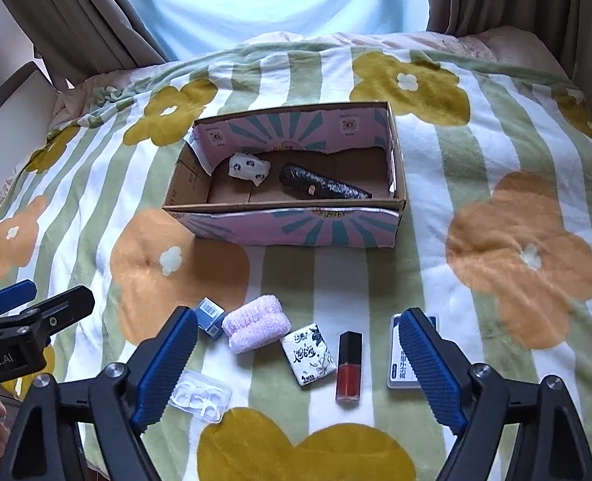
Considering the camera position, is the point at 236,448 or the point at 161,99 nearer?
the point at 236,448

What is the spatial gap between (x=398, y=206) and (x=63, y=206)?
28.76 inches

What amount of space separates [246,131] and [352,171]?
17.7cm

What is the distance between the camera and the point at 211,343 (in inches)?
13.59

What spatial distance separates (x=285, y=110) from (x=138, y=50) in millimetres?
803

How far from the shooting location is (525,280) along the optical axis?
0.29 metres

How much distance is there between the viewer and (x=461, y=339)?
0.926 ft

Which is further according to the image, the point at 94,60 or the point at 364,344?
the point at 94,60

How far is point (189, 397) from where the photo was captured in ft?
1.00

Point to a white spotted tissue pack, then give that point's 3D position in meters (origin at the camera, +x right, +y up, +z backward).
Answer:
[248,167], at (-0.073, 0.113, -0.432)

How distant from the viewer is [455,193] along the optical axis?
0.37 meters

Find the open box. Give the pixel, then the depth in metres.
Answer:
[296,233], 0.357 metres

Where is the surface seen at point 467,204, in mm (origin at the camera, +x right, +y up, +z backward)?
(249, 50, -358)

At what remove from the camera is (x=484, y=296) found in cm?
29.8

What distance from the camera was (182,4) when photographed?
683 mm

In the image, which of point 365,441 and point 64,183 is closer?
point 365,441

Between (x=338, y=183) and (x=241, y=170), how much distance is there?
0.507 ft

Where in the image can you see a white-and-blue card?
[403, 365]

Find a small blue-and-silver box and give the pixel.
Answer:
(211,316)

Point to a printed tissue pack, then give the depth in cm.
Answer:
(309, 354), 30.5 cm

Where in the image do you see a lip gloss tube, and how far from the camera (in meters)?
[348, 367], 0.290 meters

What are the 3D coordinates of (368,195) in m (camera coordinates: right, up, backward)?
(0.099, 0.061, -0.381)

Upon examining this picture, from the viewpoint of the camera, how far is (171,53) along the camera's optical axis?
0.81 m
